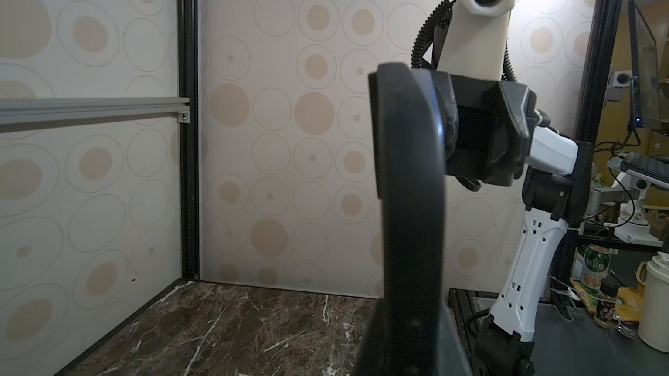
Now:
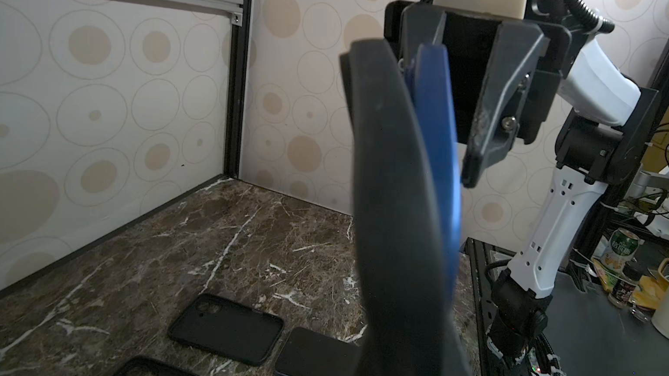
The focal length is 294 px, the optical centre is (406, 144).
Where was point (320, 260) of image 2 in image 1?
[296, 355]
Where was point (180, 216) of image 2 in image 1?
[132, 341]
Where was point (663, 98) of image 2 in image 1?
[593, 125]
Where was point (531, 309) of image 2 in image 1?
[515, 358]
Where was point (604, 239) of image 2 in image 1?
[580, 256]
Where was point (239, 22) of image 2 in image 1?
[187, 119]
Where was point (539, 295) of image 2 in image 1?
[524, 338]
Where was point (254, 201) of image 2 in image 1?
[218, 303]
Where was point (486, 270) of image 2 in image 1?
[469, 322]
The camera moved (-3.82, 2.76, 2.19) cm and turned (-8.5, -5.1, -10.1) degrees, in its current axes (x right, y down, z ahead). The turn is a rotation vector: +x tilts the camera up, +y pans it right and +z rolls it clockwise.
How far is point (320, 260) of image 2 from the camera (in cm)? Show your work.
Same point in image 1: (296, 355)
Lens distortion: small, but non-square pixels can throw off triangulation
Depth ~ 62.3 cm
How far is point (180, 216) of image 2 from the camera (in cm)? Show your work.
Same point in image 1: (132, 341)
Lens distortion: small, but non-square pixels can throw off triangulation
Depth ~ 63.2 cm
